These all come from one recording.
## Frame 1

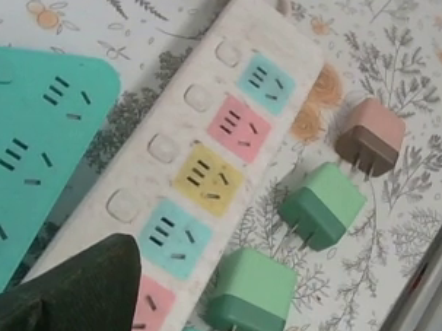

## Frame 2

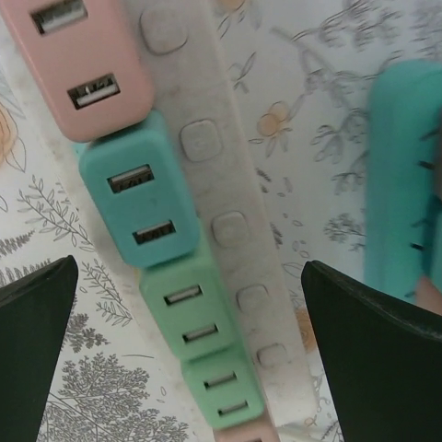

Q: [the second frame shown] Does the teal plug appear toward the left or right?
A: left
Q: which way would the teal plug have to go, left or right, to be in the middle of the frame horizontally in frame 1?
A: left
